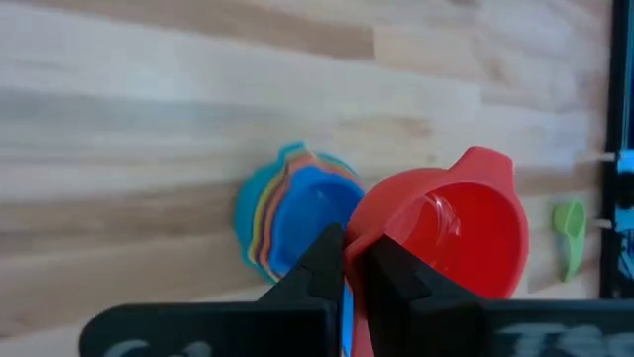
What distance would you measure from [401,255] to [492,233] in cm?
5.8

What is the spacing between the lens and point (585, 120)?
0.475 metres

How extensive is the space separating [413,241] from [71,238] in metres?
0.190

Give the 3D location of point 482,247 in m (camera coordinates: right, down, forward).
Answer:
(0.062, 0.025, 0.121)

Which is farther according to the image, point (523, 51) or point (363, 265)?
point (523, 51)

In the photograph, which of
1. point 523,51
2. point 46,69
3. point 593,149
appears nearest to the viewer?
point 46,69

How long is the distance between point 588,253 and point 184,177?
23.77 inches

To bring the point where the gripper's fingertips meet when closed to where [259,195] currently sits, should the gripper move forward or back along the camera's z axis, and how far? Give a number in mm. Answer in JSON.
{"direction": "forward", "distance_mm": 82}

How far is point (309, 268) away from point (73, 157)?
0.180 metres

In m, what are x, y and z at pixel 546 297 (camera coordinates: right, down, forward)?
(0.318, 0.163, 0.446)

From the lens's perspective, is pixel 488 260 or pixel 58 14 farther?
pixel 58 14

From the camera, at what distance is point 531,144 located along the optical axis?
1.338 feet

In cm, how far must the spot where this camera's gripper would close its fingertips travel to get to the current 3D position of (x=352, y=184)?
8.9

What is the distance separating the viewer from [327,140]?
0.262m

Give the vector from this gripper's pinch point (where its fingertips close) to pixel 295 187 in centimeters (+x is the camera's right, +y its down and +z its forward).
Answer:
(-2.4, -1.6, 7.1)

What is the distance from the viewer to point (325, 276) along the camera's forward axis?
0.225ft

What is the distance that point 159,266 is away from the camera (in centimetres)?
20.7

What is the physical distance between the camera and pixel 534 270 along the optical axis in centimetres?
42.7

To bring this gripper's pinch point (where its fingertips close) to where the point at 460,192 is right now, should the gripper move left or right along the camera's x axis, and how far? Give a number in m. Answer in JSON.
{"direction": "right", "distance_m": 0.042}

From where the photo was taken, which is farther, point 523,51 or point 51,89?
point 523,51

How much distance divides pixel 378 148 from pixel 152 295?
0.685 ft

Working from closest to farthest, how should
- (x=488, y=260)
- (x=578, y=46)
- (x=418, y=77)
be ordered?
(x=488, y=260)
(x=418, y=77)
(x=578, y=46)

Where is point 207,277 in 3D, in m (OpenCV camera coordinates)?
(-0.078, 0.066, 0.222)

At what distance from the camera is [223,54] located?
8.61 inches

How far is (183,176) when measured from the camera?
21.1cm

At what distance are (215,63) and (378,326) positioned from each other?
200 millimetres

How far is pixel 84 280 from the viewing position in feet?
0.615
